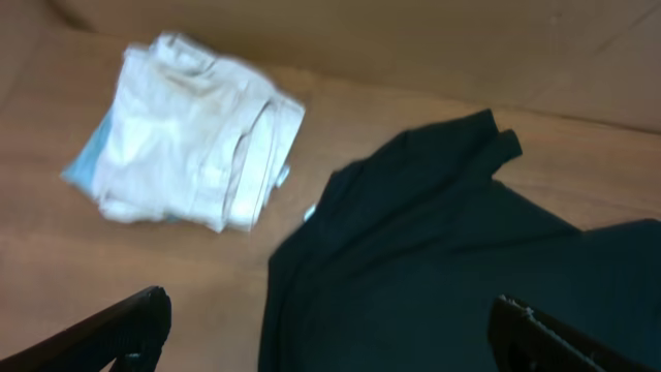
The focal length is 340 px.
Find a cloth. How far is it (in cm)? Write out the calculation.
Location: (196, 140)
Endpoints: (149, 219), (230, 59)
Size in the image = √((230 − 149)² + (219 − 59)²) = 179 px
Real size ≈ 26.8 cm
Distance = focal length × real size ÷ size in the image = 340 × 26.8 ÷ 179 = 50.9 cm
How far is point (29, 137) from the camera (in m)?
0.535
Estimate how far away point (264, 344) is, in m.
0.475
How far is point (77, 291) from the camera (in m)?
0.473
